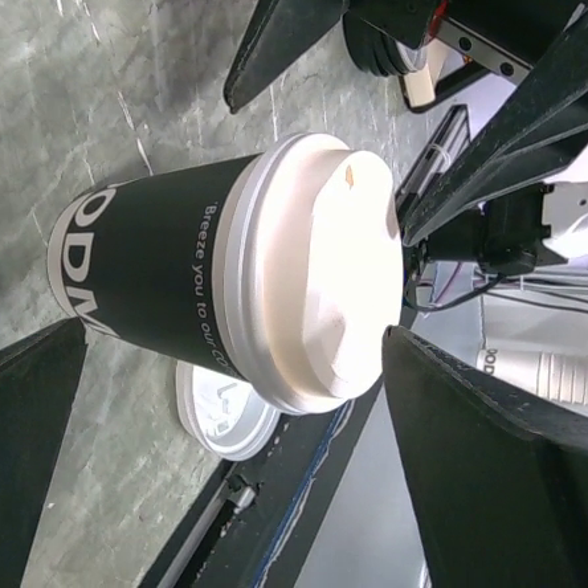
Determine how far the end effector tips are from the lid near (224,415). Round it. The gap is 16 cm.
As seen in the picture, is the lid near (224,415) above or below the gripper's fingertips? In the picture, the lid near (224,415) is below the gripper's fingertips.
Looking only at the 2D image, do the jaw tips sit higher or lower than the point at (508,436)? In the 2D image, the jaw tips appear higher than the point at (508,436).
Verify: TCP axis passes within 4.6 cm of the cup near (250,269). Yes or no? yes
